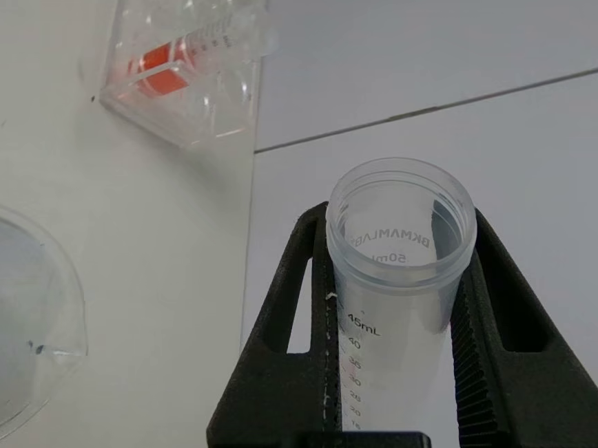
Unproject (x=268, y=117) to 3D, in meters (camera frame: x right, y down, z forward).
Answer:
(-0.032, -0.115, 0.495)

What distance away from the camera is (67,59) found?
315 mm

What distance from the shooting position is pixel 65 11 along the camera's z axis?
31.9 cm

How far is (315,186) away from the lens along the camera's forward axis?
1.420 ft

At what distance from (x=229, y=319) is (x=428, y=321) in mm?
300

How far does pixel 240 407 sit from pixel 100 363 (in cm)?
23.7

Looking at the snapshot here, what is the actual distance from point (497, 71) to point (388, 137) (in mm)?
109

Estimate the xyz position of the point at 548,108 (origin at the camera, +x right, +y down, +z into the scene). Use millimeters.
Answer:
(201, -94, 342)

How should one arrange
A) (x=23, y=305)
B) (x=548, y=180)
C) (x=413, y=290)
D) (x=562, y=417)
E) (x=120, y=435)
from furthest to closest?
(x=548, y=180), (x=120, y=435), (x=23, y=305), (x=413, y=290), (x=562, y=417)

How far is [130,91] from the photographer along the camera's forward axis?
0.332 metres

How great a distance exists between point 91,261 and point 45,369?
6.9 cm

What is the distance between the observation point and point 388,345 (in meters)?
0.145

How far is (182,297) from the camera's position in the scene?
37.1cm

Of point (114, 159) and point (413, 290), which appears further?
point (114, 159)

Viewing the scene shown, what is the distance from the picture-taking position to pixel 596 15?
1.128ft

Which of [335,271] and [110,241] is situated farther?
[110,241]

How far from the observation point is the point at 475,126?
1.211 ft

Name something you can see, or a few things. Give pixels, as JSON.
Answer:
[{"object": "clear test tube", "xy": [399, 257]}]
